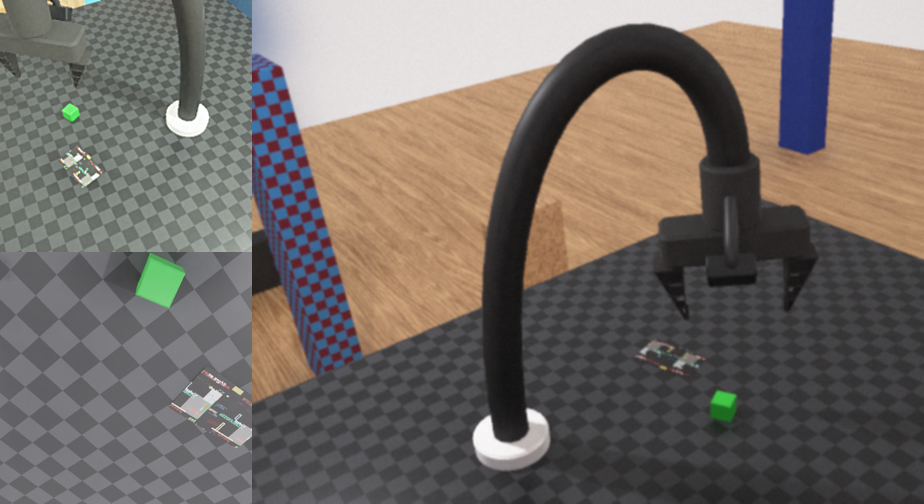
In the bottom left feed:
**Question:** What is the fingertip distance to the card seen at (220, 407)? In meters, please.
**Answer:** 0.176 meters away.

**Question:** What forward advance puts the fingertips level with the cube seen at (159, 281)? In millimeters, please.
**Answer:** I'd say 105 millimeters.

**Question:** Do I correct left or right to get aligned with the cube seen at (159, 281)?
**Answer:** Hmm, right.

